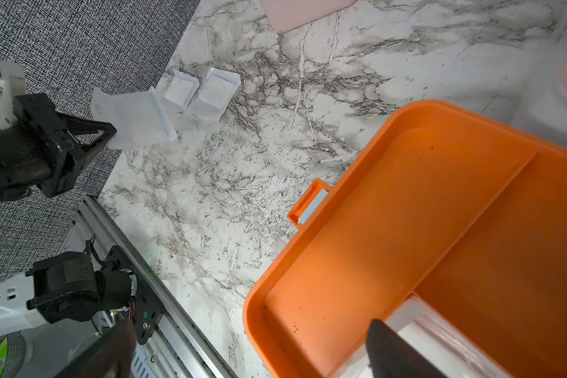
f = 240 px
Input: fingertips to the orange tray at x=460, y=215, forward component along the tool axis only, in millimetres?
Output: 85
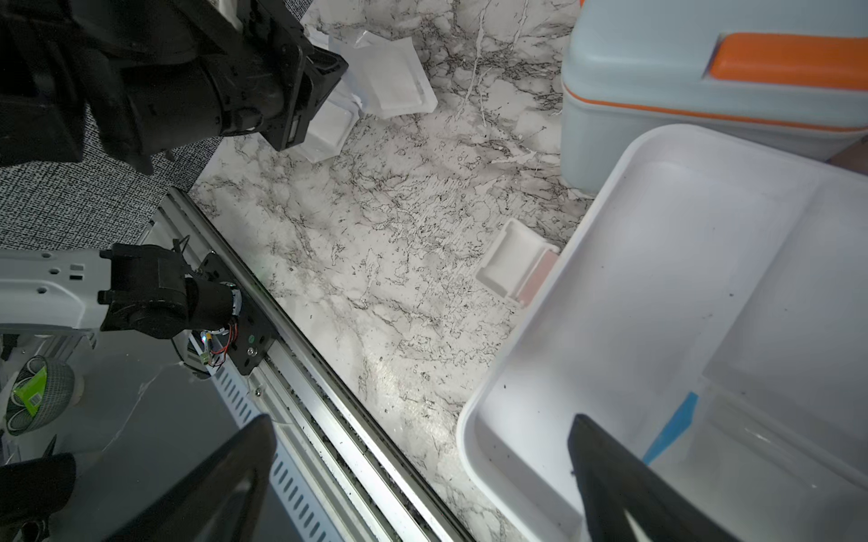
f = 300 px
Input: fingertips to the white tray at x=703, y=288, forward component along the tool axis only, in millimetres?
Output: 82
